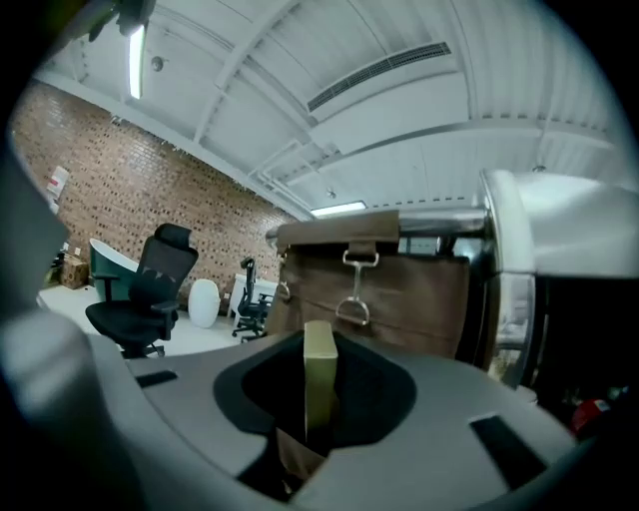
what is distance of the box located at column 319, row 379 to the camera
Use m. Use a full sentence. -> The photo places the box located at column 319, row 379 at a depth of 0.08 m.
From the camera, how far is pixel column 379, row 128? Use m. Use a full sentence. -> Seen from the camera, pixel column 379, row 128 lies at a depth of 1.23 m.
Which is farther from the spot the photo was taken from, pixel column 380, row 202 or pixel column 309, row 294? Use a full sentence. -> Of pixel column 380, row 202 and pixel column 309, row 294, the one farther from the camera is pixel column 380, row 202.
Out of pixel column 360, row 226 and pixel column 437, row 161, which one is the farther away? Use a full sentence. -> Between pixel column 360, row 226 and pixel column 437, row 161, the more distant from the lens is pixel column 437, row 161.
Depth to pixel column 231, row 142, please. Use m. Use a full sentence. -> The distance from the camera to pixel column 231, row 142 is 1.96 m.
